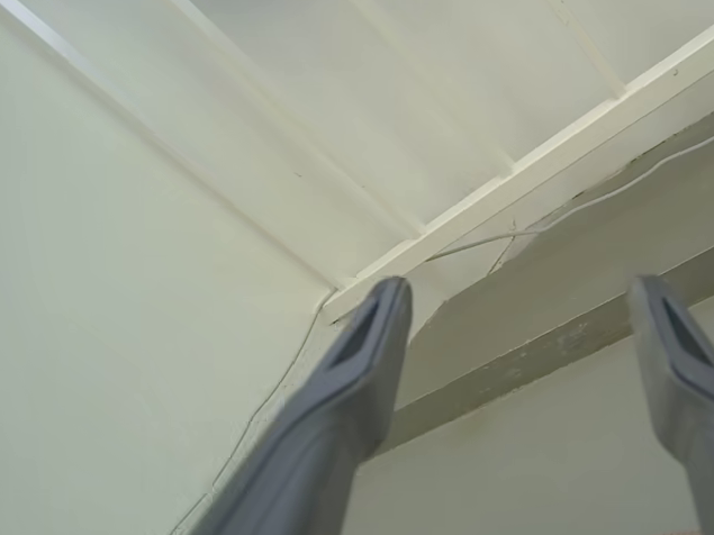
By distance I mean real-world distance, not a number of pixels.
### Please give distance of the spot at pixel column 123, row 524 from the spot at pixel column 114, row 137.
24.5 in.

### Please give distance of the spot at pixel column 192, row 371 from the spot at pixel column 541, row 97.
29.8 in.

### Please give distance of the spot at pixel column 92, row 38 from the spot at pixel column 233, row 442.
26.9 in.

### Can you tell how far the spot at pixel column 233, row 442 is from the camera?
40.8 in.

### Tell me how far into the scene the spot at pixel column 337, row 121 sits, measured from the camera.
41.5 in.

